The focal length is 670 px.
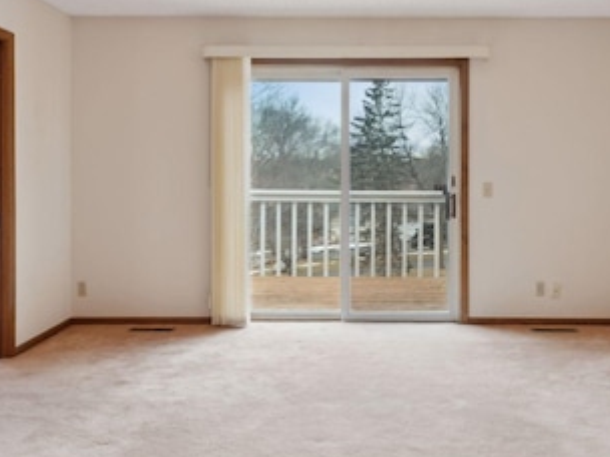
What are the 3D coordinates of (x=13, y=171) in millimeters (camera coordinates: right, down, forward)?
(-1785, -364, 4213)

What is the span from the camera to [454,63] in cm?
480

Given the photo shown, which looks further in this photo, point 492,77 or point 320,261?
point 320,261

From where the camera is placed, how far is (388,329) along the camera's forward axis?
189 inches

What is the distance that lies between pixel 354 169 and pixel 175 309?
5.54 feet

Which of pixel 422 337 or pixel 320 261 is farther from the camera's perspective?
pixel 320 261

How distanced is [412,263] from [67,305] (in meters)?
2.63

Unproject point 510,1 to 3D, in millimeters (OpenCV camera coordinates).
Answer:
(1366, -1511, 4226)

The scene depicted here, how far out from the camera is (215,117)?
190 inches

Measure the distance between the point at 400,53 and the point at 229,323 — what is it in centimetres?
232

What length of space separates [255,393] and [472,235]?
7.08ft

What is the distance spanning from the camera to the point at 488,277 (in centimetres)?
489

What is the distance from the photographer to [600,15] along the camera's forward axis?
15.0ft

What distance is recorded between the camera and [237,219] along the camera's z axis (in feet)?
16.0

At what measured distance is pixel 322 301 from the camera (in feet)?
18.1

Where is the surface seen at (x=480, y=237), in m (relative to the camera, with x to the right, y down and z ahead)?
(1.31, 0.06, 4.87)

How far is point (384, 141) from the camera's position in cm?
497

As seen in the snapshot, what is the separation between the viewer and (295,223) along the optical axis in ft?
18.8

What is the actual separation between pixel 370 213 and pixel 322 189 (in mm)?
431

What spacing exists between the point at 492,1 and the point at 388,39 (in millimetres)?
836
